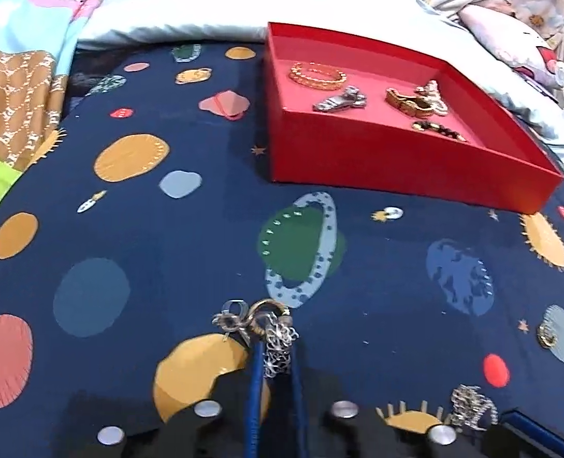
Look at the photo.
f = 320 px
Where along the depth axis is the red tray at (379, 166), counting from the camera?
184 millimeters

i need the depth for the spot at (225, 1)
428 millimeters

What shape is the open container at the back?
Rectangular

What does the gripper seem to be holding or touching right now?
Some silver and gold-coloured jewelry

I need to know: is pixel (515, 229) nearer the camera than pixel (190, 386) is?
nope

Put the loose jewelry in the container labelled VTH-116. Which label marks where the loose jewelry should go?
The loose jewelry should go in the container labelled VTH-116.

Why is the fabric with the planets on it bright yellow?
The fabric with the planets is actually dark navy blue, not bright yellow.

